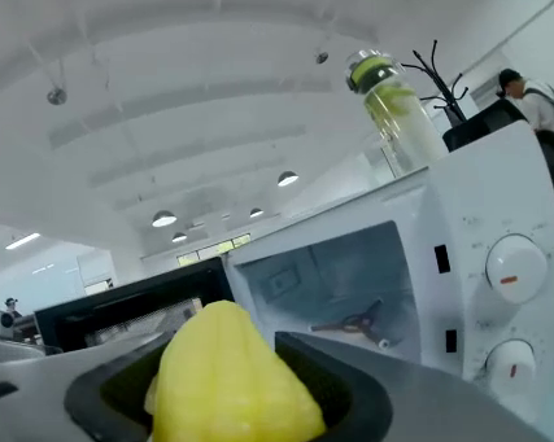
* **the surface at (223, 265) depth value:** 354 mm
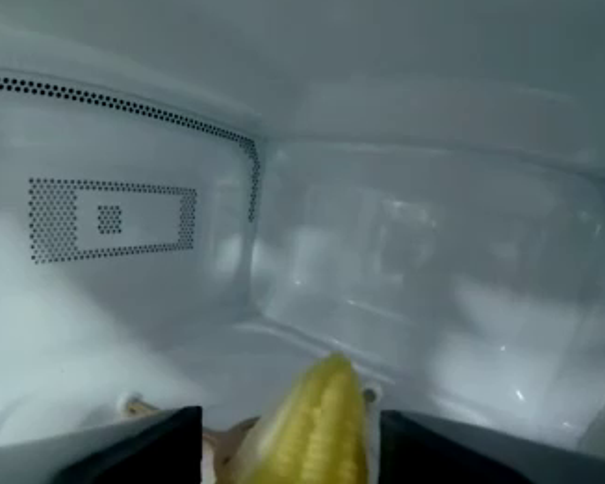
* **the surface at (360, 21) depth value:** 117 mm
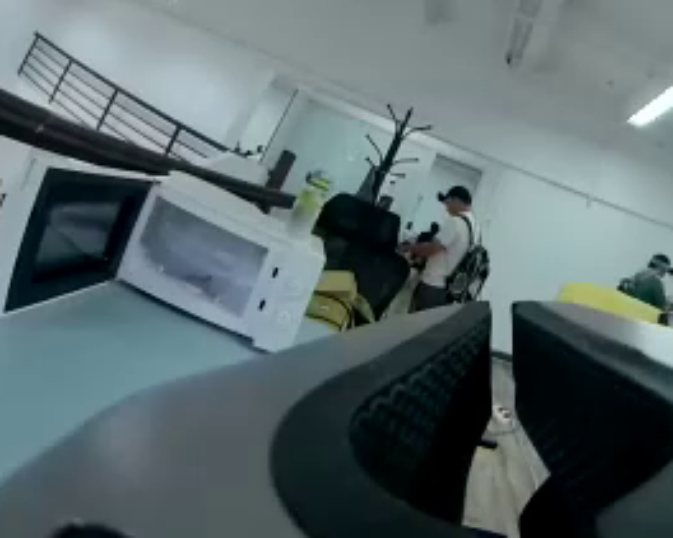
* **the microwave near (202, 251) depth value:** 1216 mm
